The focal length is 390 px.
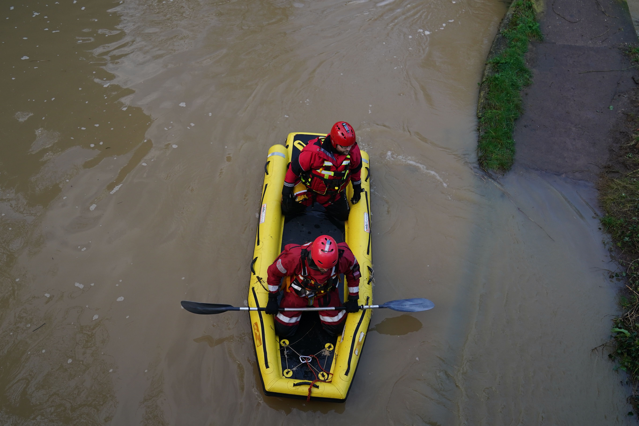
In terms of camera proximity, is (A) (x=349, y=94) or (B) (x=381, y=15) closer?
(A) (x=349, y=94)

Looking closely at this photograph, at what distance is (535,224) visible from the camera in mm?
4926

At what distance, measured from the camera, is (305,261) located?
334cm

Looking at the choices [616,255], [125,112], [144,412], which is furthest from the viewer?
[125,112]

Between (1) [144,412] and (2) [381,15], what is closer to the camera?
(1) [144,412]

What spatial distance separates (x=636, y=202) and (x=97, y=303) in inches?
255

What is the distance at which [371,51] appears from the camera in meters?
6.79

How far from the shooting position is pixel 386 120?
5898 millimetres

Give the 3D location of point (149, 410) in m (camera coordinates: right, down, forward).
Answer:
(-1.54, 1.79, 3.57)

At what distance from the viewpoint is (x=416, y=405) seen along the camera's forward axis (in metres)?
3.69

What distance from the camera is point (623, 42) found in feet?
22.3

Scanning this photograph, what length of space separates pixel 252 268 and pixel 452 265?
2297mm

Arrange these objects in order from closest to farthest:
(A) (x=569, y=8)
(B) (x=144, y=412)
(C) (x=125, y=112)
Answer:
(B) (x=144, y=412) < (C) (x=125, y=112) < (A) (x=569, y=8)

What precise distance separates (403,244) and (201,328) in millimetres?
2451

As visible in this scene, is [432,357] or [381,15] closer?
[432,357]

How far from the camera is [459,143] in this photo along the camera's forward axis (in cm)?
572

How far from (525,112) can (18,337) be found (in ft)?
23.0

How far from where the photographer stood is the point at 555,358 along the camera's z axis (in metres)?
4.01

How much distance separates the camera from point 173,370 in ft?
12.4

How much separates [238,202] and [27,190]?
102 inches

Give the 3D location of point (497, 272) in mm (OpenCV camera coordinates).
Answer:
(2048, 683, 4523)

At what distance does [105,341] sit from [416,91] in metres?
5.43

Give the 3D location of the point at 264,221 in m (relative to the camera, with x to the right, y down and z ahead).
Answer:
(-0.61, 0.09, 4.31)
